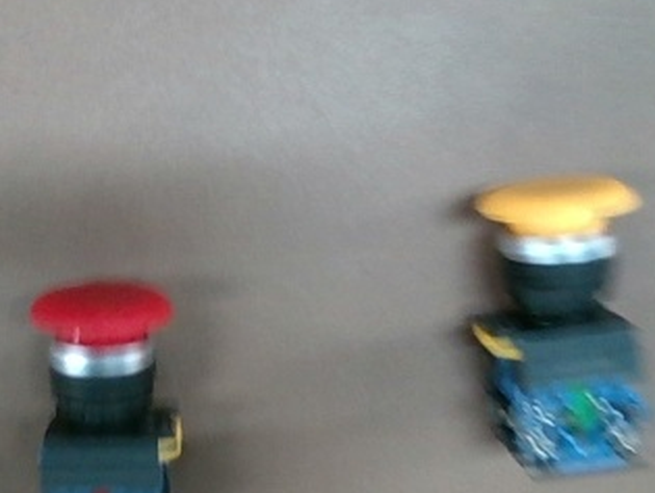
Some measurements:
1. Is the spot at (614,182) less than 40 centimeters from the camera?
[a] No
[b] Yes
[b]
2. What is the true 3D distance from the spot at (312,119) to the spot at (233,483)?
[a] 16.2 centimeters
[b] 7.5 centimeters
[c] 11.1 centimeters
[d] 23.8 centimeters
[c]
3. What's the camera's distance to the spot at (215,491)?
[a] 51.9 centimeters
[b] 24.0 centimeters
[b]
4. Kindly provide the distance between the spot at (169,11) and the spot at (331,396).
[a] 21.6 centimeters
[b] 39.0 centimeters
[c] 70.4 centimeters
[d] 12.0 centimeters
[d]
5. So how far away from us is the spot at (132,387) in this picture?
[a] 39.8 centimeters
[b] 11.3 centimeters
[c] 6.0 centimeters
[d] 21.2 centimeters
[d]
